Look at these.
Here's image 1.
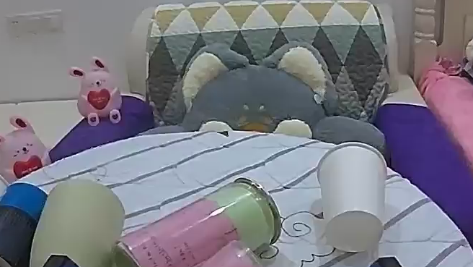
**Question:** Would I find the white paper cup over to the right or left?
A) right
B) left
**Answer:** A

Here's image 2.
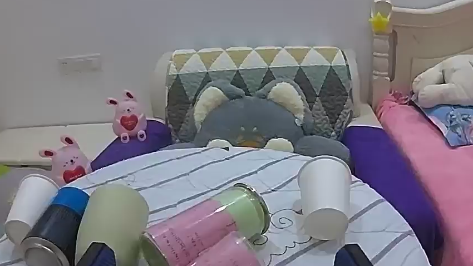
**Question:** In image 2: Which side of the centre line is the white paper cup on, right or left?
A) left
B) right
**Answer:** B

